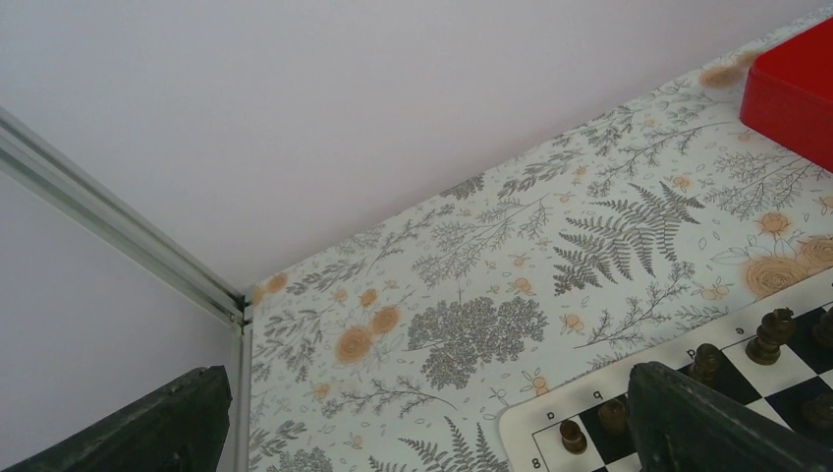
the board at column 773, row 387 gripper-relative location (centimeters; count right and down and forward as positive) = (+23.1, +13.7, +14.1)
